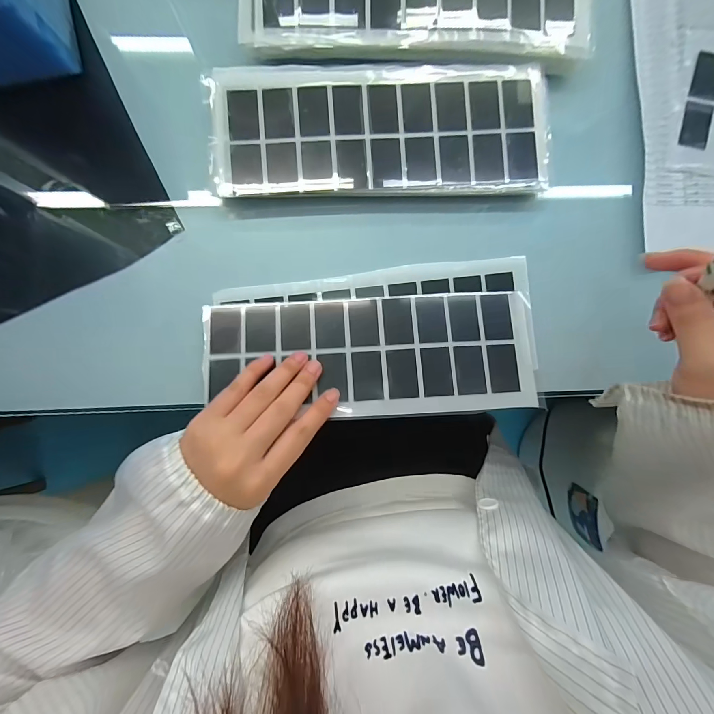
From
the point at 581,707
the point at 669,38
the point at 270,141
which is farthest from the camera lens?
the point at 669,38

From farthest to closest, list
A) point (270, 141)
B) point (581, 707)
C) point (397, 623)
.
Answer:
point (270, 141), point (397, 623), point (581, 707)

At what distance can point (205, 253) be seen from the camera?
288mm

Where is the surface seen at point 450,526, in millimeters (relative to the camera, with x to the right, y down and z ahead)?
(79, 143, 270)

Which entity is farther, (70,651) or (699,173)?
(699,173)

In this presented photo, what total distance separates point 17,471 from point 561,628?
1326 mm

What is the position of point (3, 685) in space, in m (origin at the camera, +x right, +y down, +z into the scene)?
(-0.229, 0.213, 0.207)

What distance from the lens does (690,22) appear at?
0.958ft

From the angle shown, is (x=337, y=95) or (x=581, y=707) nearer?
(x=581, y=707)

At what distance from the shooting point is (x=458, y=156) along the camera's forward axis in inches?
10.59

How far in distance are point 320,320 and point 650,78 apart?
37.0 centimetres

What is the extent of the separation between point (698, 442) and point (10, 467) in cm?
140.1

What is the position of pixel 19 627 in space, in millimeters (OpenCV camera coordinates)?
(-231, 185, 218)

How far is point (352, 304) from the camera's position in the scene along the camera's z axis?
0.901 feet

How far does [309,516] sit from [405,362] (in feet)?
0.629

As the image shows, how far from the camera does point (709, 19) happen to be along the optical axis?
29.2 centimetres

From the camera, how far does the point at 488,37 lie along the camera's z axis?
0.258m

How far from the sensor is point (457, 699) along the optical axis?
0.538 feet

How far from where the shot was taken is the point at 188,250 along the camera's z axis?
28.4 cm

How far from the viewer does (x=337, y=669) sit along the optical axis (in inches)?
7.25

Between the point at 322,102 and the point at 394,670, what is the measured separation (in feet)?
1.315

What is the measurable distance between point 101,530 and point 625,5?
616mm
